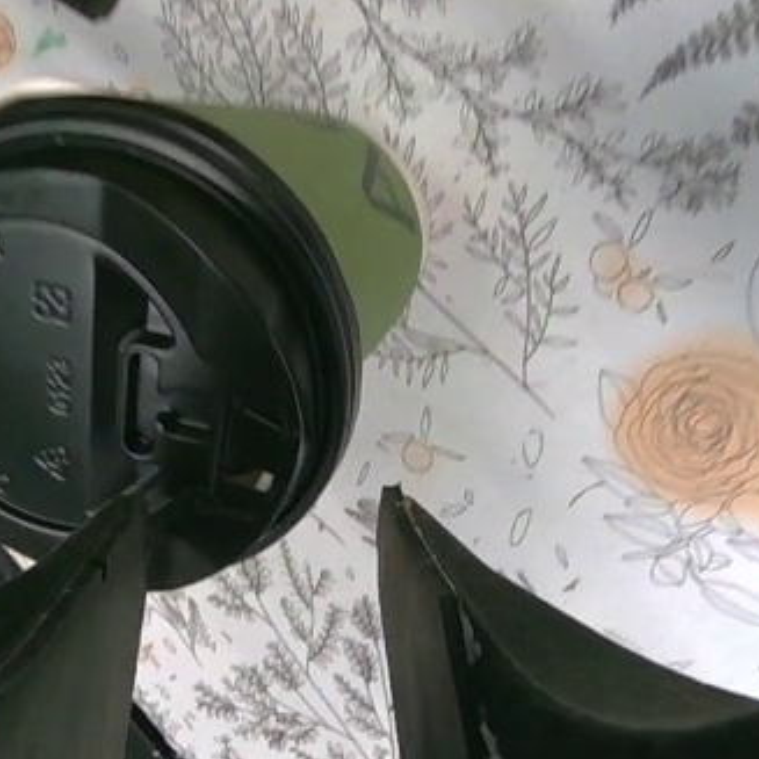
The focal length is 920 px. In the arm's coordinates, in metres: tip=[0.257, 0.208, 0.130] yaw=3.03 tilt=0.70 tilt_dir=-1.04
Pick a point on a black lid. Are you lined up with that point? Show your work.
Black lid: pixel (138, 319)
Where the gripper would land if lowered vertically: (276, 502)
Error right in the picture ≈ -0.022 m
Error up in the picture ≈ 0.031 m
Picture right, in the arm's axes = (cos(yaw), sin(yaw)) = (cos(3.03), sin(3.03)) = (-0.994, 0.111)
Picture up, in the arm's axes = (-sin(yaw), cos(yaw)) = (-0.111, -0.994)
Move = error right * picture right + error up * picture up = -0.022 * (-0.994, 0.111) + 0.031 * (-0.111, -0.994) = (0.018, -0.033) m
Goal = tip + move = (0.257, 0.208) + (0.018, -0.033) = (0.275, 0.175) m
Length of the move = sqrt(0.018^2 + (-0.033)^2) = 0.038 m
Lined up (within 0.02 m)? 0.038 >= 0.02, so no
